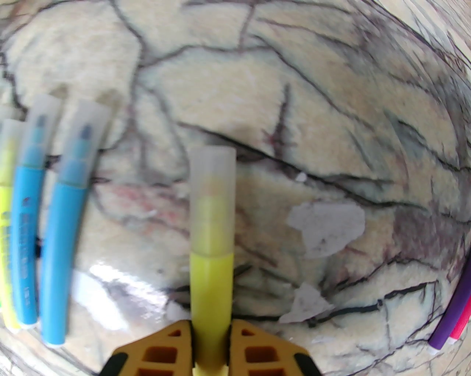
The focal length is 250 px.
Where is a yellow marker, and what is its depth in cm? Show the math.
Position in the image: (213, 163)
Opposite edges: (190, 261), (233, 261)
Apparent size = 233 - 190 = 43 px
Real size ~ 1.5 cm
Distance = focal length * real size / apparent size = 250 * 1.5 / 43 = 8.7 cm
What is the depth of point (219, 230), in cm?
8.0
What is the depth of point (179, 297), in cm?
9.8
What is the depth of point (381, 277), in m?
0.09
